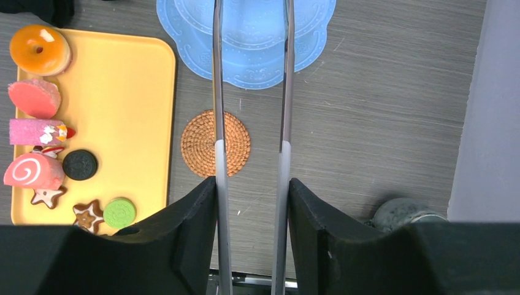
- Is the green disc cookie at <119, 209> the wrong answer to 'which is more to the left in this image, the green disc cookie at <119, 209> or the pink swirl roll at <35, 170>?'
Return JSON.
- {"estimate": "yes"}
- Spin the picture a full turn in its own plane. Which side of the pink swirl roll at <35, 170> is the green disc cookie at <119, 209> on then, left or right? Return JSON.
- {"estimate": "right"}
